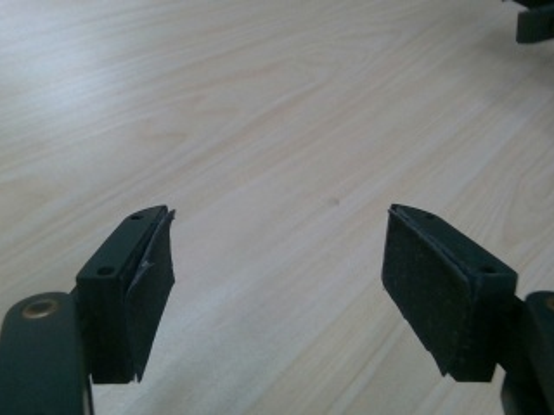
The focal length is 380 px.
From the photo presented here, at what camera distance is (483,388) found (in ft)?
0.56

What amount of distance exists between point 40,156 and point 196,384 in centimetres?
14.1

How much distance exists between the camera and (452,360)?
7.6 centimetres

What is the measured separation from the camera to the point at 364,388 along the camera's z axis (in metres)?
0.16

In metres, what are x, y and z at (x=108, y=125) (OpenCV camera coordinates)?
(-0.098, -0.048, 0.210)

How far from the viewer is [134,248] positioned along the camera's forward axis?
0.08m

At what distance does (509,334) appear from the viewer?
0.234 ft

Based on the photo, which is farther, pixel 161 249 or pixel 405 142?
pixel 405 142

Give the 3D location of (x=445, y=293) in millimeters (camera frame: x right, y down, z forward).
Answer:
(34, 17, 78)

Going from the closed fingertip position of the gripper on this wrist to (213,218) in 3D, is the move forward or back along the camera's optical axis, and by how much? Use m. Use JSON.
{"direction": "forward", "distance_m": 0.075}

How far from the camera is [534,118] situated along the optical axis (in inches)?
11.97

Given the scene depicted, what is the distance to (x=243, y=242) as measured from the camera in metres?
0.18

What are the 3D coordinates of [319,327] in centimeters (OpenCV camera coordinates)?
(1.8, 5.3, 16.9)

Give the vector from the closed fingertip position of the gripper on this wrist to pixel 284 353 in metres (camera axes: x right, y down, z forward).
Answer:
(0.004, 0.054, 0.045)

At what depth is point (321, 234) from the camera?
0.20 meters

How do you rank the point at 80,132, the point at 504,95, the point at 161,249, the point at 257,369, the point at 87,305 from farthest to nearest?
the point at 504,95, the point at 80,132, the point at 257,369, the point at 161,249, the point at 87,305

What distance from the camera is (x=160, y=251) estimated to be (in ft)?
0.29

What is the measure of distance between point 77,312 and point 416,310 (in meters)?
0.07

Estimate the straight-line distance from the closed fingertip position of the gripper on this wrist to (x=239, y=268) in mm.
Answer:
68

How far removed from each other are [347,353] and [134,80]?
20.5 cm

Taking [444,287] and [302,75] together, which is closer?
[444,287]

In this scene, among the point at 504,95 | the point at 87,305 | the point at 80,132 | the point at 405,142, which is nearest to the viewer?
the point at 87,305

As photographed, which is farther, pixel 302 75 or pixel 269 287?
pixel 302 75

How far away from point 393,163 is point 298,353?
137 millimetres

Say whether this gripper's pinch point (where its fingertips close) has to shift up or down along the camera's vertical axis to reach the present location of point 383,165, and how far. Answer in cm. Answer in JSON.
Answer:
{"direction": "up", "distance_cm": 3.4}

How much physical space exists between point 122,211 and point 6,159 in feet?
0.23

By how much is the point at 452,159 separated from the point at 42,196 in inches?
9.65
